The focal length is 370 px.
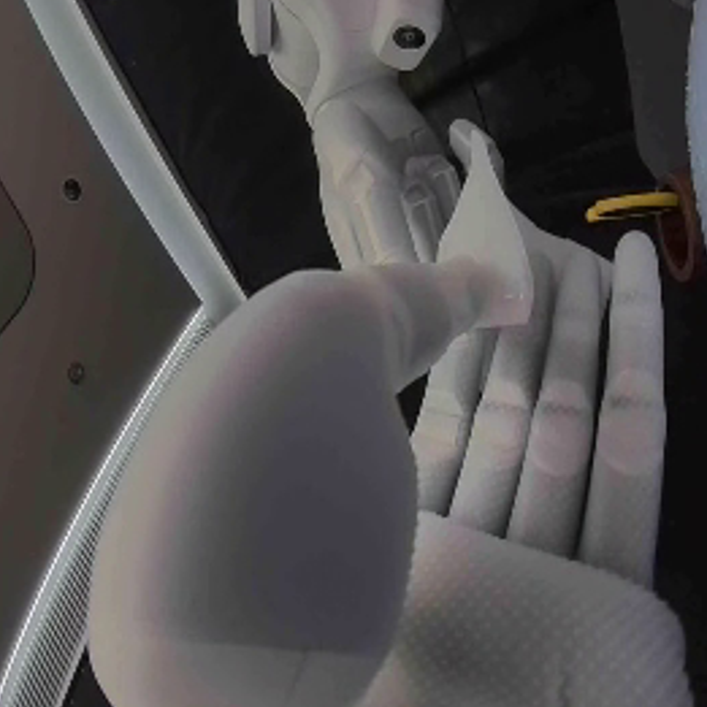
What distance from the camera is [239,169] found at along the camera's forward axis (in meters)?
1.294

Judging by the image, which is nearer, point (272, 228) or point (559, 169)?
point (559, 169)

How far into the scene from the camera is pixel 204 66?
1.083 metres

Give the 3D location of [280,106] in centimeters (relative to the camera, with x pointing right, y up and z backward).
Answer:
(-24.7, 65.2, -110.0)

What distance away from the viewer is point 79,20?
101.4 centimetres

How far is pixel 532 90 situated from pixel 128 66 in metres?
1.476

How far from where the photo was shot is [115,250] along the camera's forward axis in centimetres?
118.4

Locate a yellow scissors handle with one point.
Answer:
[632, 199]

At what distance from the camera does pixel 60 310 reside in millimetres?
1015

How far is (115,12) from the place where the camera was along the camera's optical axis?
101.7 cm

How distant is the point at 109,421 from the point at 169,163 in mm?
854

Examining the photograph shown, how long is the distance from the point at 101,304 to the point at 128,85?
2.445 feet

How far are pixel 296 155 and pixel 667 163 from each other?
3.564 feet

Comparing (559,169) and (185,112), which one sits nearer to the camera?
(559,169)

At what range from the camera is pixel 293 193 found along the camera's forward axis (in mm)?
1281

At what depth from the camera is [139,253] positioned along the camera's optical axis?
126.1 centimetres

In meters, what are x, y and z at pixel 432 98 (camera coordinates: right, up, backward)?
(0.218, 0.572, -0.919)
